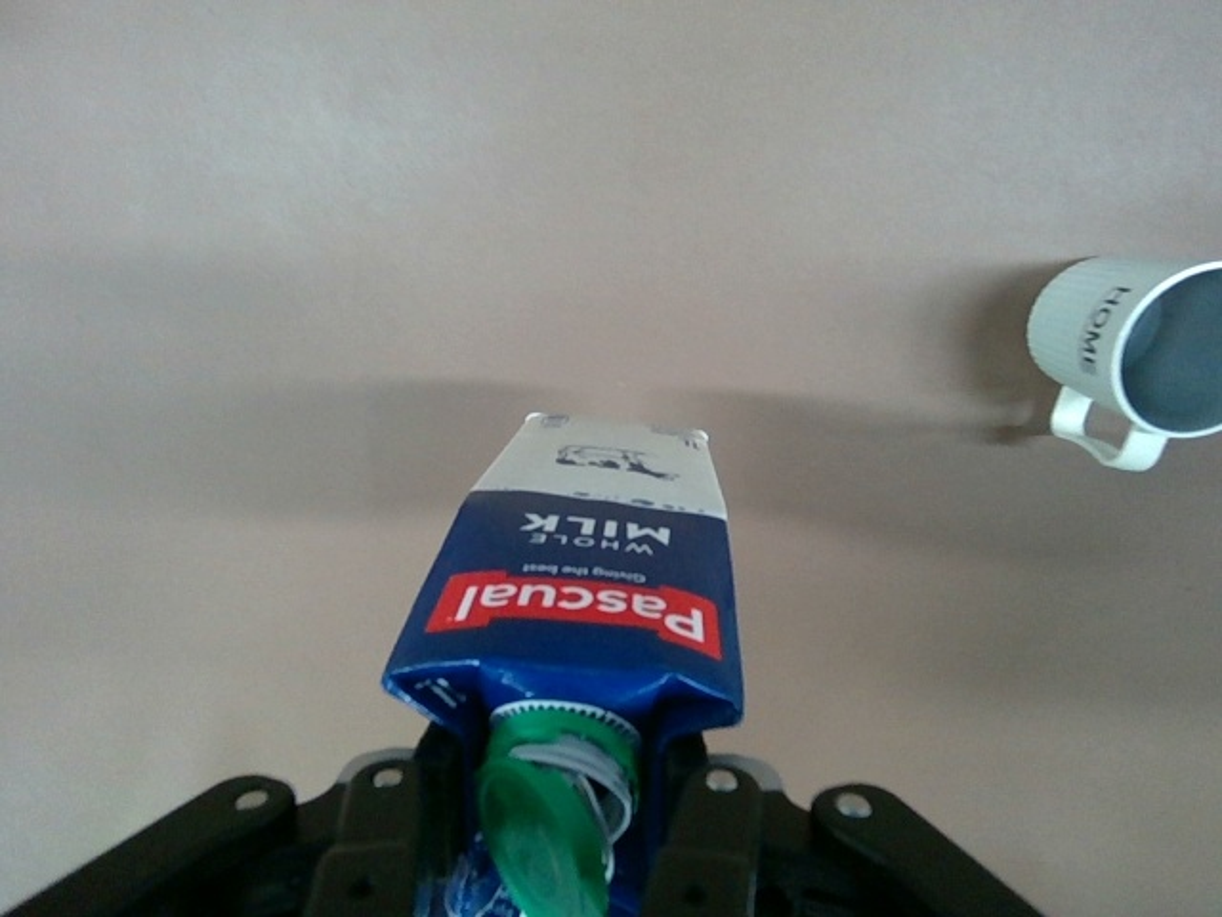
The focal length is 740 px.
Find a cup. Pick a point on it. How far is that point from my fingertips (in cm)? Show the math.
Where the fingertips would meet: pixel (570, 746), depth ~ 16.4 cm
Cup: pixel (1138, 373), depth ~ 41.3 cm
Ahead = object depth - fingertip depth = 41.3 - 16.4 = 24.9 cm
Right of the fingertips ~ 30.5 cm
Down from the fingertips ~ -11.5 cm
Straight-line distance = sqrt(ahead**2 + right**2 + down**2) = sqrt(24.9**2 + 30.5**2 + (-11.5)**2) = 41.0 cm
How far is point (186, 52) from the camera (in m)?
0.417
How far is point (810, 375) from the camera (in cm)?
45.5
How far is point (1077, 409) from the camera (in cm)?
42.8
